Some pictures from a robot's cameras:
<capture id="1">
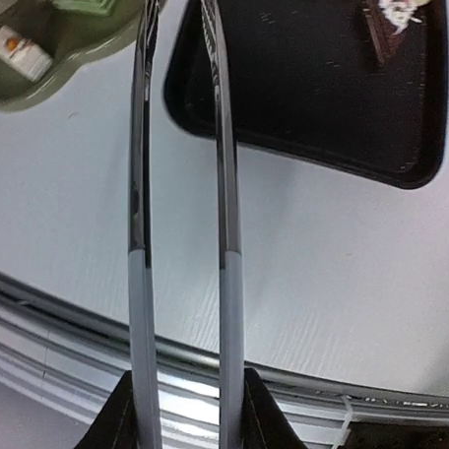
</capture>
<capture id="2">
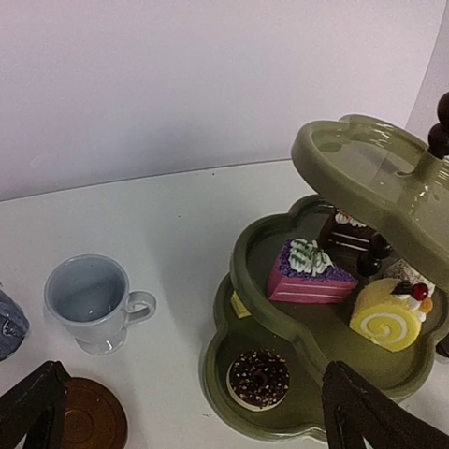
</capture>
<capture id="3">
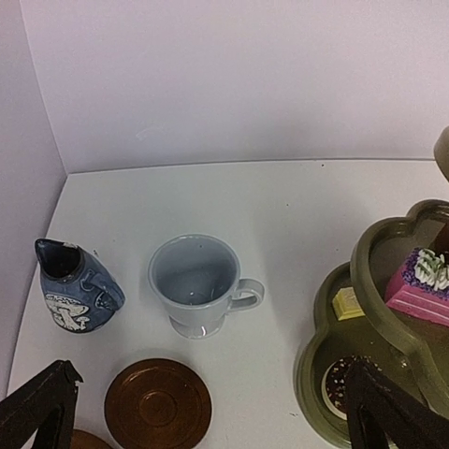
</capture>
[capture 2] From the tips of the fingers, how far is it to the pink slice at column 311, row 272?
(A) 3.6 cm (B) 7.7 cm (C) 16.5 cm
(C) 16.5 cm
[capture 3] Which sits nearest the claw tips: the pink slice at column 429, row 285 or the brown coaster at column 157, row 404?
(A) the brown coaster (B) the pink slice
(B) the pink slice
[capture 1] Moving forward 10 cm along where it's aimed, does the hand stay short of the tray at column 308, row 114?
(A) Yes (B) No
(A) Yes
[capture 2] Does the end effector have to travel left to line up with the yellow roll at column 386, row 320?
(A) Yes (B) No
(B) No
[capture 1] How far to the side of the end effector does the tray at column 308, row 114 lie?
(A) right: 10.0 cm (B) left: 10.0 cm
(A) right: 10.0 cm
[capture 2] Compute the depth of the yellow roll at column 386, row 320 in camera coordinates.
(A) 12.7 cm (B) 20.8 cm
(B) 20.8 cm
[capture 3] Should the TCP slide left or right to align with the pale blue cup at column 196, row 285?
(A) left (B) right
(A) left
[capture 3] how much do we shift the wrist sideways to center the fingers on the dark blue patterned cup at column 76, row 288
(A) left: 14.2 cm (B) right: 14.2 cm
(A) left: 14.2 cm
